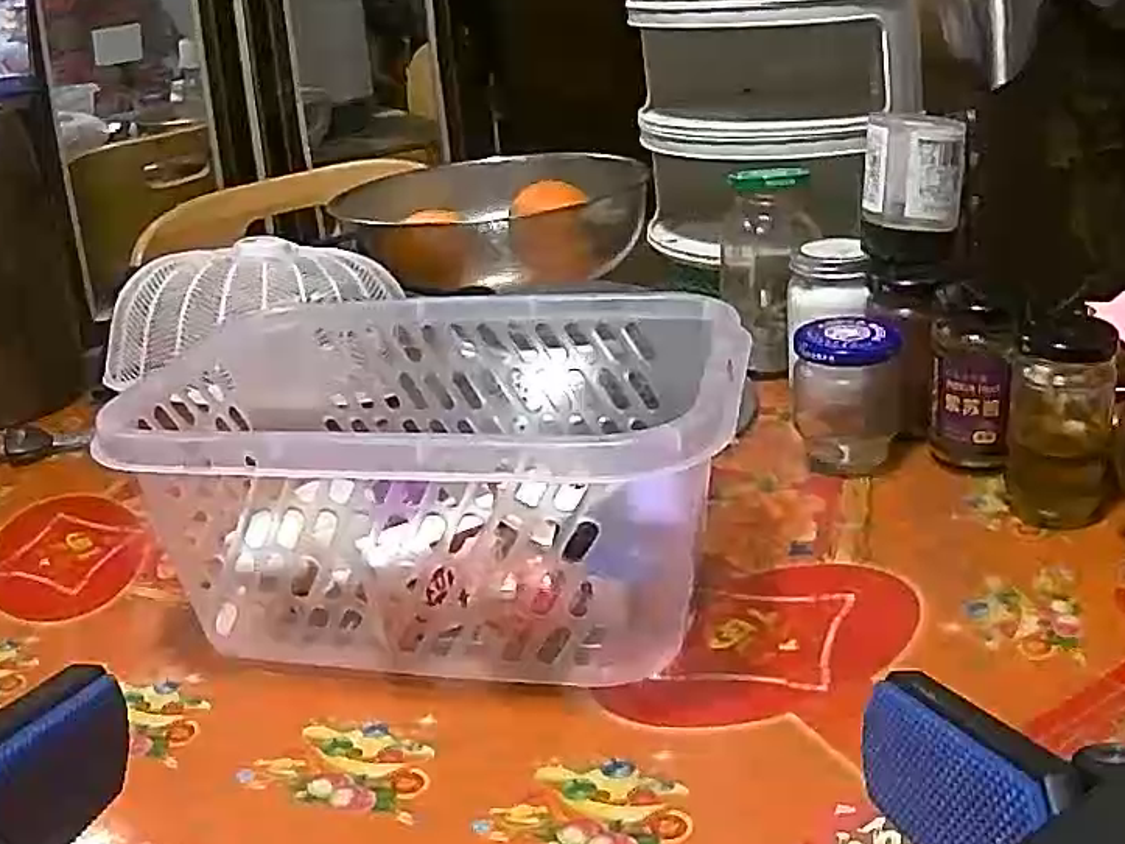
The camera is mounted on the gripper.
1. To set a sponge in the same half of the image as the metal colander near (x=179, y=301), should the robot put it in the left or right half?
left
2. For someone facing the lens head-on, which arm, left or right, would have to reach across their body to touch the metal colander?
left
